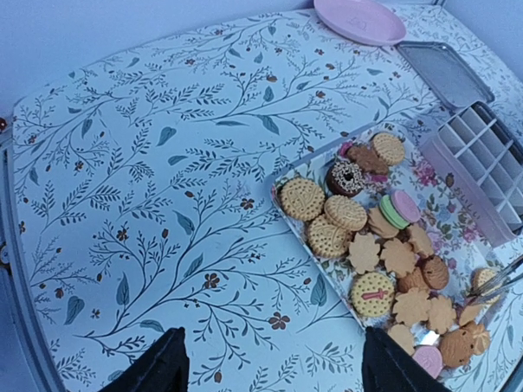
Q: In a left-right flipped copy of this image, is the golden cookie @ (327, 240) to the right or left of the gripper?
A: left
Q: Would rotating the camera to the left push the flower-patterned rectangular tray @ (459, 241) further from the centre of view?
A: yes
